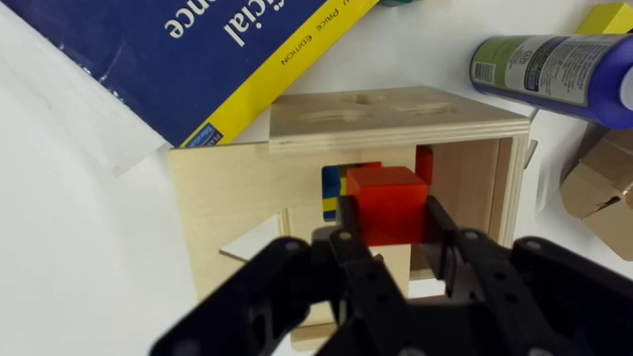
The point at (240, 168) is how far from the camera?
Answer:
The depth is 0.195 metres.
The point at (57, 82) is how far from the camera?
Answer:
The depth is 0.247 metres.
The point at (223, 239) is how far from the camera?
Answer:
The depth is 0.210 metres.
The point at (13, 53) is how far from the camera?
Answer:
The depth is 0.239 metres.
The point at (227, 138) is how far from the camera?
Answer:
The depth is 0.267 metres.
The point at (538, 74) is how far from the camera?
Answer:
The depth is 0.240 metres.
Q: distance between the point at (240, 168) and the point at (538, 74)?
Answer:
roughly 0.203 metres
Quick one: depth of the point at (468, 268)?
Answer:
Around 0.104 metres.
